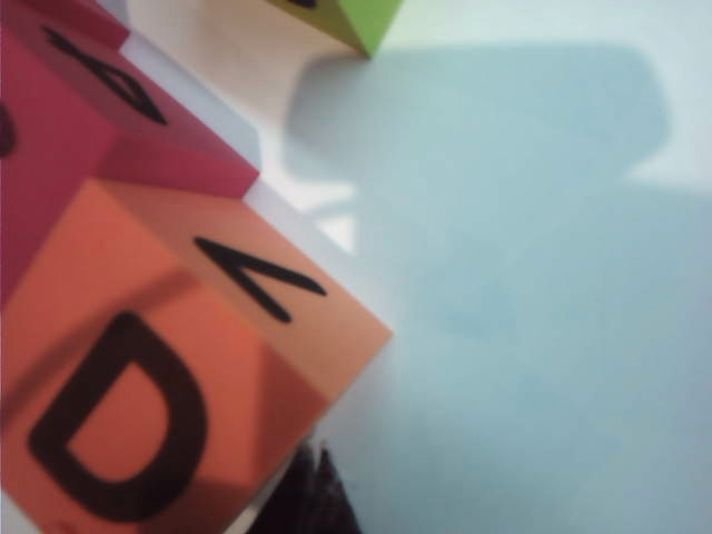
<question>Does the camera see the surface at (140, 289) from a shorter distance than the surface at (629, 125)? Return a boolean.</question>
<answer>true</answer>
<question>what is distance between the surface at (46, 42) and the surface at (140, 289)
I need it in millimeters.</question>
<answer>In the real scene, the surface at (46, 42) and the surface at (140, 289) are separated by 51 millimeters, point to point.</answer>
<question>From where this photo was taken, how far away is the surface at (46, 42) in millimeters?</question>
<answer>The image puts the surface at (46, 42) at a depth of 91 millimeters.</answer>
